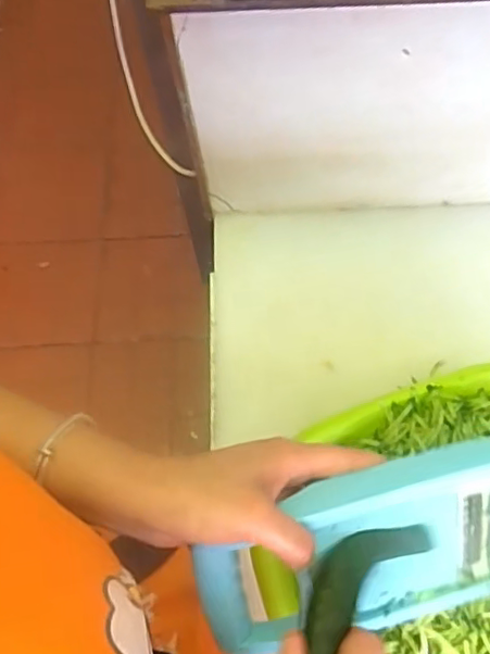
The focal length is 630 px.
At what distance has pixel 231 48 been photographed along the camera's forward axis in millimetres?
537

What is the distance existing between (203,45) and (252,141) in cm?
13.4

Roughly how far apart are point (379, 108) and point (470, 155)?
130 millimetres

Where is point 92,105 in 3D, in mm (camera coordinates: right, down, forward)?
(-405, -602, 1718)

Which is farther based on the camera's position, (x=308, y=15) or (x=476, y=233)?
(x=476, y=233)

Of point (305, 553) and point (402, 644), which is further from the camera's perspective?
point (402, 644)

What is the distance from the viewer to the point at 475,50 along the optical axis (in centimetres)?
53.8

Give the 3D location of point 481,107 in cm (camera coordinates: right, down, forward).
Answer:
(23.6, -21.9, 60.3)

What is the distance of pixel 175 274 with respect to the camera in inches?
61.48

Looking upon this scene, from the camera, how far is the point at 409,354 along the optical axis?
657mm

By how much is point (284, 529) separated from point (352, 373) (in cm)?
34.2

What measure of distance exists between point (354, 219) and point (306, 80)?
21.3 cm

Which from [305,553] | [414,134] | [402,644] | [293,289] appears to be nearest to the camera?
[305,553]

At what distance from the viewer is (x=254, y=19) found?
502 millimetres

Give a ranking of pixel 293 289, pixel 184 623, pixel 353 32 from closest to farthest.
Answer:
1. pixel 184 623
2. pixel 353 32
3. pixel 293 289

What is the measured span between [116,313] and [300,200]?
0.927 metres

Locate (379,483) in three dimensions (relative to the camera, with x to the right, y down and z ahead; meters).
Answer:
(0.081, 0.092, 0.369)

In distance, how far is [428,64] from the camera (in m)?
0.553

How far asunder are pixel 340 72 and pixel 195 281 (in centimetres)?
100.5

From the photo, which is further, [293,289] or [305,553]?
[293,289]

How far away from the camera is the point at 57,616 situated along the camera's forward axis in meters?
0.243

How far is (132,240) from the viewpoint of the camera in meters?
1.640

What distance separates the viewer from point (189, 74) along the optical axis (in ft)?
1.877
